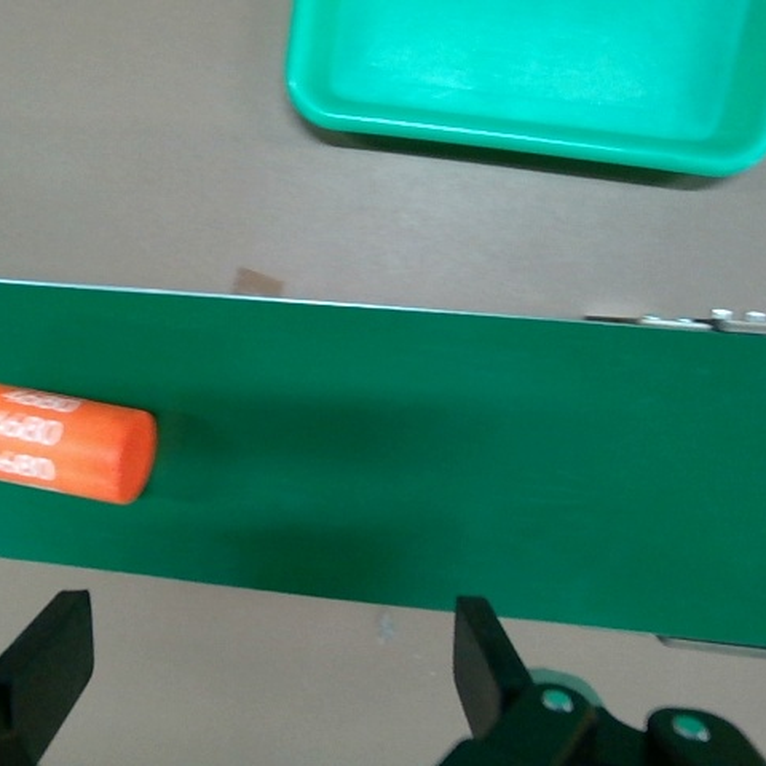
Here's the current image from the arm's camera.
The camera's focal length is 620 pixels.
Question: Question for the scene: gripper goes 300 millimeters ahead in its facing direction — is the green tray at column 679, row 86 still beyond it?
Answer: no

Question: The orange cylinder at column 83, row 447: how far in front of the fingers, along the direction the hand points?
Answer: Close to 12.1 centimeters.

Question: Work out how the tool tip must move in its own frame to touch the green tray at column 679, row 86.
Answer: You'd move 20.4 centimeters right, 19.9 centimeters up and 18.4 centimeters forward.

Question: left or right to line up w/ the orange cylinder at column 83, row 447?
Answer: Easy: left.

